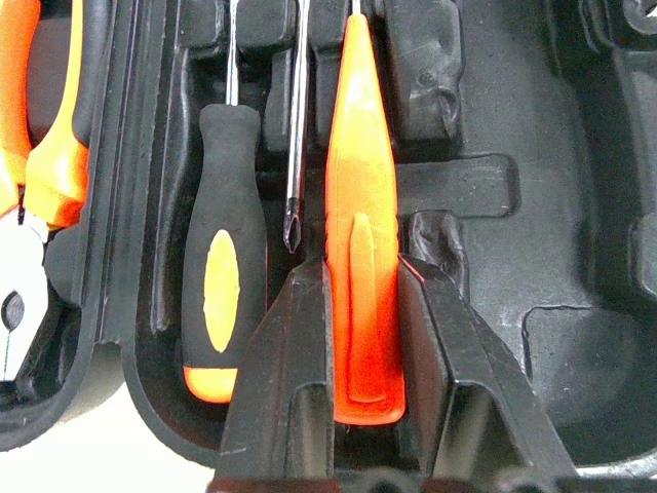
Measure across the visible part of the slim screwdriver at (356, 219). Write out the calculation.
True size ≈ 1.6 cm
Opposite edges: (325, 221), (397, 218)
Size in the image = √((397 - 325)² + (221 - 218)²) = 72 px
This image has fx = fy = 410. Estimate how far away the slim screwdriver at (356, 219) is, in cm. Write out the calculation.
Depth = focal length × true size / size in the image = 410 × 1.6 / 72 = 9.1 cm
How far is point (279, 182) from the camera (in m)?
0.119
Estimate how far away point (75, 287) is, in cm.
10.5
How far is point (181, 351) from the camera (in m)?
0.109
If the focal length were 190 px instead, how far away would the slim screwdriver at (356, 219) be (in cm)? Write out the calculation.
Depth = focal length × true size / size in the image = 190 × 1.6 / 72 = 4.2 cm
